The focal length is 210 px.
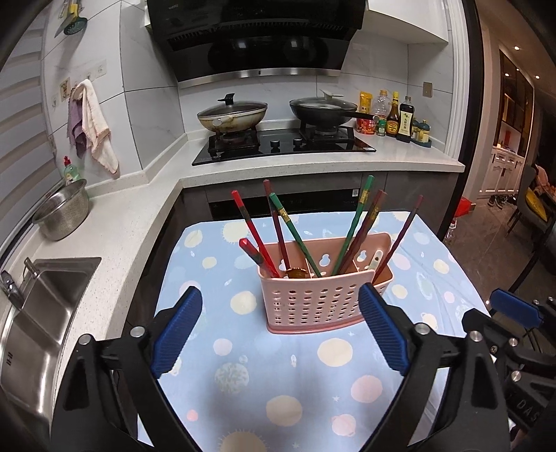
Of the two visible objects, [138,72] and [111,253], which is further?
[138,72]

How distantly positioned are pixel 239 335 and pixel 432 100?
4.661 ft

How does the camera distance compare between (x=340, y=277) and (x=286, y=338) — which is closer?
(x=340, y=277)

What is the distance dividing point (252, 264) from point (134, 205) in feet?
1.410

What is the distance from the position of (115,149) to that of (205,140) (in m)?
0.567

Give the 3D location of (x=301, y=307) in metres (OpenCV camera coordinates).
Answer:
(0.029, 0.108, 0.266)

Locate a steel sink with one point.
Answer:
(38, 313)

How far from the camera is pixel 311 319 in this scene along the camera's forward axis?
0.288 m

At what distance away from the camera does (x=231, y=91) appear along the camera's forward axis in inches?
39.19

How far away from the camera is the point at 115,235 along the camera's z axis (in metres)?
0.434

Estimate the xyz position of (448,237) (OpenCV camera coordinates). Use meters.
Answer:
(1.224, 0.085, 1.190)

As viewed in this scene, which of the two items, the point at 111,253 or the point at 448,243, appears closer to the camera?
the point at 111,253

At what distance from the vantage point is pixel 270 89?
1.017 metres

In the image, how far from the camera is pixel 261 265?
0.201m

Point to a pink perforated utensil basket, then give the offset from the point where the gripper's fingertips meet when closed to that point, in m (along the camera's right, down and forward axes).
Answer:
[313, 299], offset (0.043, 0.056, 0.122)

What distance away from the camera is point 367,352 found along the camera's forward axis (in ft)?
0.888

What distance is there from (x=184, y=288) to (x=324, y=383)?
306 mm

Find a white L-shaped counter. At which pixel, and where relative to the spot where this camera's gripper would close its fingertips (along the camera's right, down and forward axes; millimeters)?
(115,229), offset (-440, -25, 324)

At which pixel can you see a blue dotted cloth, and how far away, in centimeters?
[278,382], 24.4 centimeters

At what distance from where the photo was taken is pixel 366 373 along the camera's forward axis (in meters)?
0.242

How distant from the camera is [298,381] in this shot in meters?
0.246

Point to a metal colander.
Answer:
[64,210]
